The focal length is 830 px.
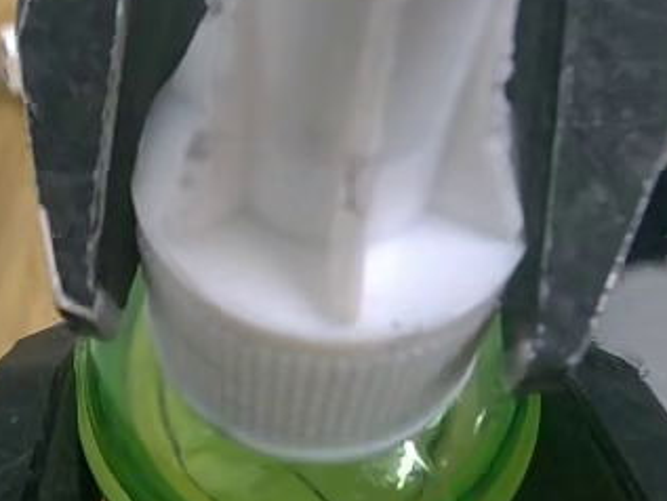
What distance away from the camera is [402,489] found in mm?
68

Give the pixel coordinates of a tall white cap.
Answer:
[356,190]

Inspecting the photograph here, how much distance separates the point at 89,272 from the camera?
0.062 m

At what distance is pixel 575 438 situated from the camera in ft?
0.232

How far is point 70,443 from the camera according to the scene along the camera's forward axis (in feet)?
0.223

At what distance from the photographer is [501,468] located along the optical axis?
0.235 feet

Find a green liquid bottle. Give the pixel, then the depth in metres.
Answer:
(304,493), 0.065 metres

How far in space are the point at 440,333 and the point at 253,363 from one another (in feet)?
0.041

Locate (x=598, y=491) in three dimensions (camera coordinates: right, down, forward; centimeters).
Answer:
(2.1, 1.9, 6.8)

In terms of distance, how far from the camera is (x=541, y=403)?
75 millimetres

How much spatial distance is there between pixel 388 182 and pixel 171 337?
0.019m

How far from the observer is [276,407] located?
0.058m

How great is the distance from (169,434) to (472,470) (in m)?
0.026

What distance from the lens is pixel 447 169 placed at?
0.186 feet

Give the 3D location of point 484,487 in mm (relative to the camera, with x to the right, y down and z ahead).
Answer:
(12, 20, 71)

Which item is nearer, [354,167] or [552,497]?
[354,167]
